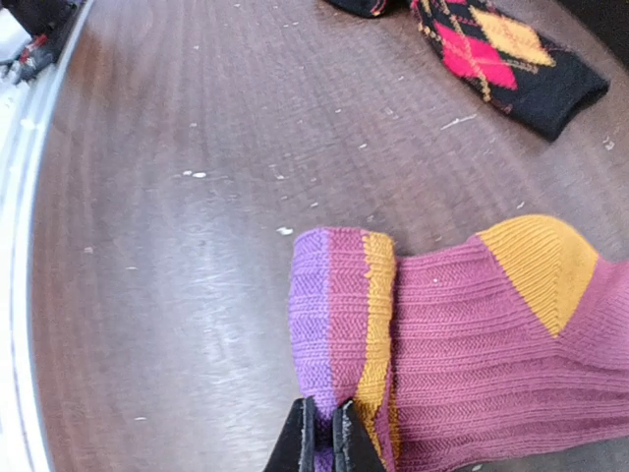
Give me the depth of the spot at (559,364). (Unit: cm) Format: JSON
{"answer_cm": 8.8}
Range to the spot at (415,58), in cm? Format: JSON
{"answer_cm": 14.9}
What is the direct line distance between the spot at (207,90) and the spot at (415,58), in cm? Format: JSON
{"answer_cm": 11.0}
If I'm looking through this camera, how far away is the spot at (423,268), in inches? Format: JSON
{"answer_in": 4.2}
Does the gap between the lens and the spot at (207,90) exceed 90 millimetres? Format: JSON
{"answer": true}
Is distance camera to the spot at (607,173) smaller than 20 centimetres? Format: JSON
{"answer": true}
